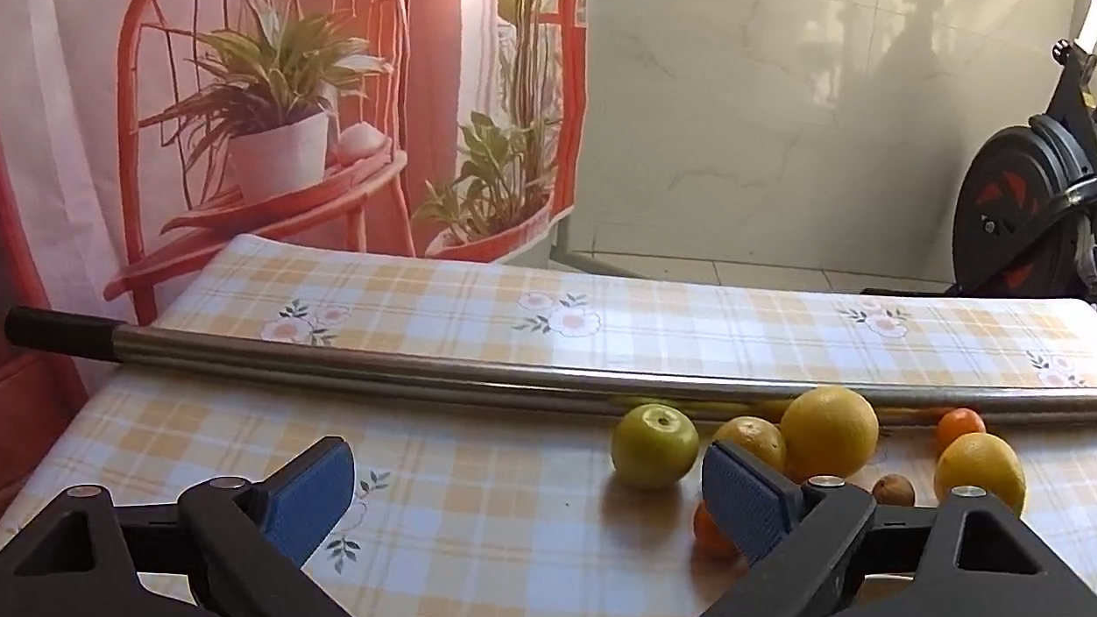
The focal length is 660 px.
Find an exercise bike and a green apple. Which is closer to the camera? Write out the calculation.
Exercise bike: at (1036, 228), depth ≈ 98.2 cm
Green apple: at (656, 442), depth ≈ 32.9 cm
Depths: 32.9 < 98.2
Answer: green apple
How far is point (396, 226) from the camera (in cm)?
92.3
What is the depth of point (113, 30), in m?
0.476
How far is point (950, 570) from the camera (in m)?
0.065
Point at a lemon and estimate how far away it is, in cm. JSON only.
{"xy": [977, 457], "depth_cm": 29.6}
